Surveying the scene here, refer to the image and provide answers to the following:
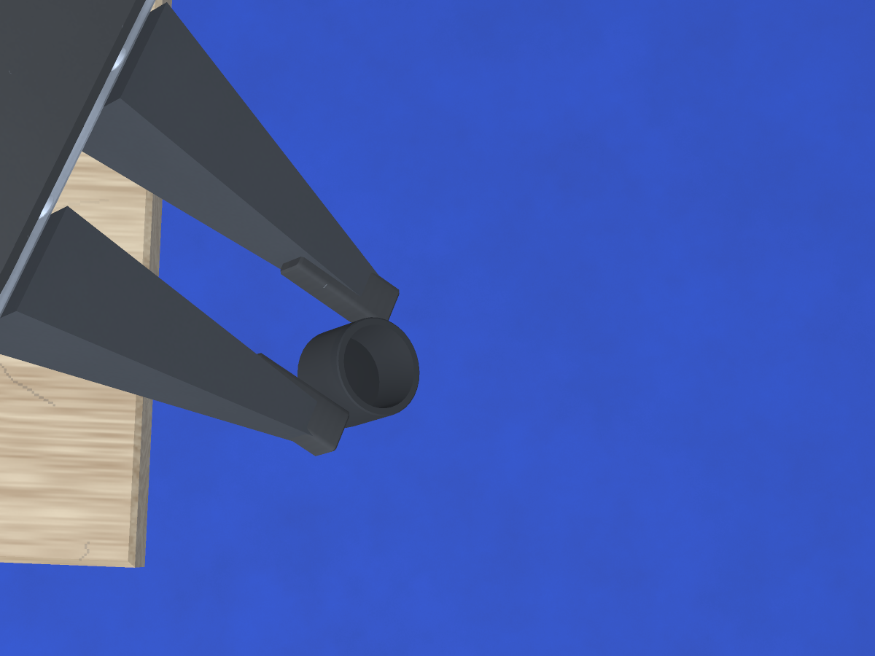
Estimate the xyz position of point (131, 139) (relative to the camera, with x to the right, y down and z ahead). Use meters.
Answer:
(-0.059, -0.036, 0.497)

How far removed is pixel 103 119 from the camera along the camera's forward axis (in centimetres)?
49.4

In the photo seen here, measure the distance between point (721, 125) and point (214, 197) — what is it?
128.7cm

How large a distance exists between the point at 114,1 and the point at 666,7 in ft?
4.340

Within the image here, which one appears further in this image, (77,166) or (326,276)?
(77,166)

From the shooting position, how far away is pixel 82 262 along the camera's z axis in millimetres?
474

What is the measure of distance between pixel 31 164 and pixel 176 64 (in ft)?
0.152

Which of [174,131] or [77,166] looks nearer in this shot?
[174,131]

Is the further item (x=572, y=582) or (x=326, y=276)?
(x=572, y=582)

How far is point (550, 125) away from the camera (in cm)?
176.6

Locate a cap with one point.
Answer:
[362, 369]

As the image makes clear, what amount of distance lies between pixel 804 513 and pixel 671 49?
0.329m

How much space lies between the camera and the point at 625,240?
176.0 cm

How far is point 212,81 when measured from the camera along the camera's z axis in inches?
19.71

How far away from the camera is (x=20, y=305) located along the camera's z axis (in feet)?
1.521

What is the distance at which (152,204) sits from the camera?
2.697 ft

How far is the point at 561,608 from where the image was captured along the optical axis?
1.739 meters

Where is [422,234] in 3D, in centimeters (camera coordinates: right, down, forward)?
(-1.0, -6.4, 176.1)
